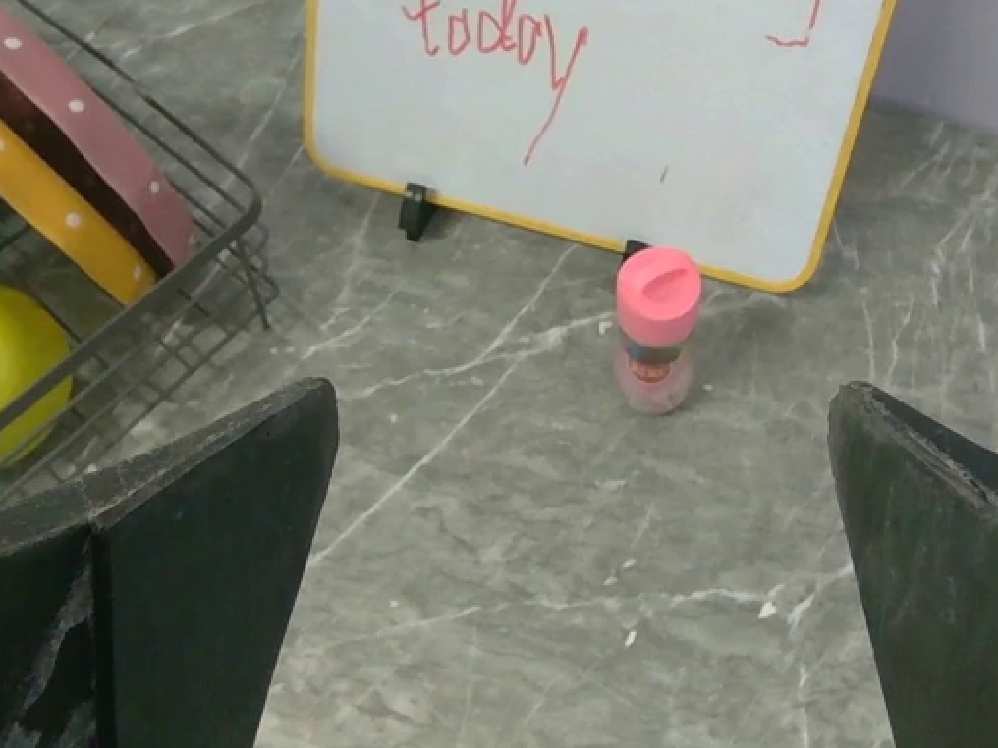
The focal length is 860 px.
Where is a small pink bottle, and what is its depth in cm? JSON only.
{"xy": [659, 281], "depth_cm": 41.3}
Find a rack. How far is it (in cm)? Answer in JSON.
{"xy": [167, 354], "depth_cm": 53.5}
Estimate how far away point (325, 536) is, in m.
0.478
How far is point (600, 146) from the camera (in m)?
0.528
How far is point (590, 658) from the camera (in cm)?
44.6
